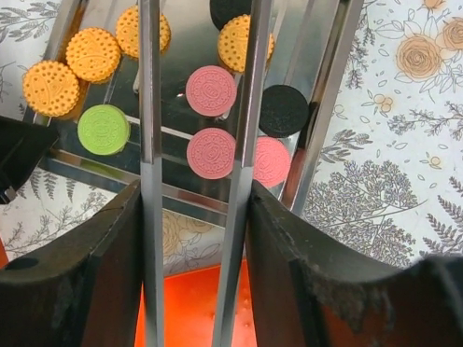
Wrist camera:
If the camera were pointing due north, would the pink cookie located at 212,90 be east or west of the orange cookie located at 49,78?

east

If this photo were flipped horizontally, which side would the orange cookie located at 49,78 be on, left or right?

right

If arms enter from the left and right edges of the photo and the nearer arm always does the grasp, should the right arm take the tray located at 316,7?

yes

